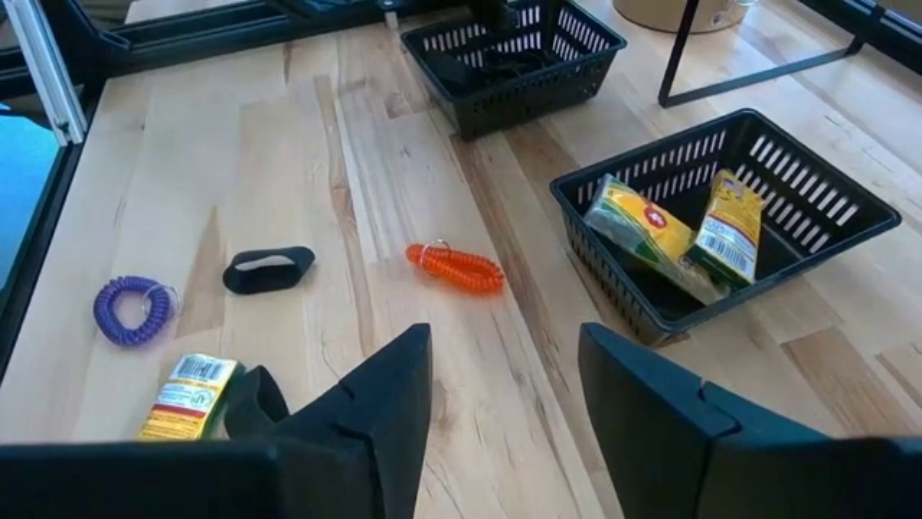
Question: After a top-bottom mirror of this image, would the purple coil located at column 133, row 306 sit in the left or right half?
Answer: left

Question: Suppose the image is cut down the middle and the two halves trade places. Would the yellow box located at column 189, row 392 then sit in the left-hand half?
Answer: no

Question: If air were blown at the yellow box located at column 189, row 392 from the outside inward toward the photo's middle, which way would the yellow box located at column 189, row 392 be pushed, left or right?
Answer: right

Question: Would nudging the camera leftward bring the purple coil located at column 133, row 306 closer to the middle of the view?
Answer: yes

